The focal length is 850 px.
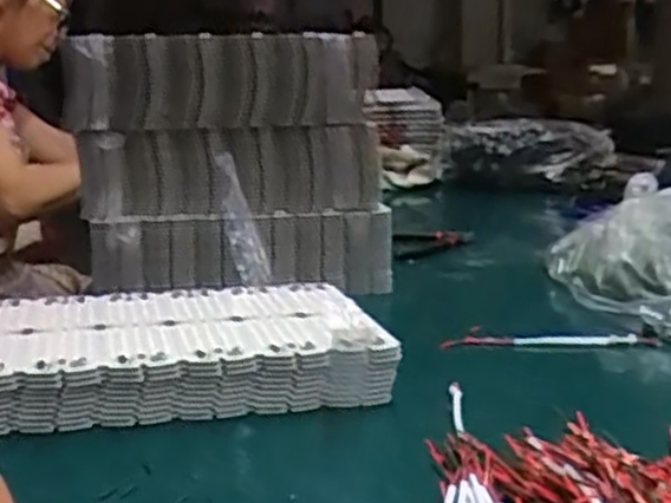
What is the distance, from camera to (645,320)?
0.725 metres

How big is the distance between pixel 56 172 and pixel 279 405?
0.904m

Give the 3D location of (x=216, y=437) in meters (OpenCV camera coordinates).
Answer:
(-0.075, 0.117, 0.531)

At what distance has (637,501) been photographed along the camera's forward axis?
36.6 cm

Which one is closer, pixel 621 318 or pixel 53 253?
pixel 621 318

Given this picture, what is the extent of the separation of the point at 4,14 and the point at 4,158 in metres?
0.252

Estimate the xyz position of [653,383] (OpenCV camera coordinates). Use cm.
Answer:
(25.8, 10.7, 70.0)

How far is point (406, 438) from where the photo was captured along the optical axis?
53.3 centimetres

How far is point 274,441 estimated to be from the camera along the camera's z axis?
1.738ft

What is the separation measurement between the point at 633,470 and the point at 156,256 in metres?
0.543

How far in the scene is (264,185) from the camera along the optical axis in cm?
82.6

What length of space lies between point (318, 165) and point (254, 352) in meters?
0.316

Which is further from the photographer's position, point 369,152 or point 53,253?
point 53,253

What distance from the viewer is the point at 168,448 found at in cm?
51.7

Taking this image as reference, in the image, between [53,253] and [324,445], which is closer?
[324,445]

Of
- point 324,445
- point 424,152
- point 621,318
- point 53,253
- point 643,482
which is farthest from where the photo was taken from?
point 53,253

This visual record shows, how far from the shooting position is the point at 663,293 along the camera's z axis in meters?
0.757

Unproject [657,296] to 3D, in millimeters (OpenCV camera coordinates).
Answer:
(278, 39, 747)

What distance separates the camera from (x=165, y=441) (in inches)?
20.77

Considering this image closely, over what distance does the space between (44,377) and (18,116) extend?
40.77 inches

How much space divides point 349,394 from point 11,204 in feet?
2.600

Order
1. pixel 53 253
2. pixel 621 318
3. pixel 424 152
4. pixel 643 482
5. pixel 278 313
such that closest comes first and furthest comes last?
pixel 643 482 → pixel 278 313 → pixel 621 318 → pixel 424 152 → pixel 53 253

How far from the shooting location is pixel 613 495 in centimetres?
37.5
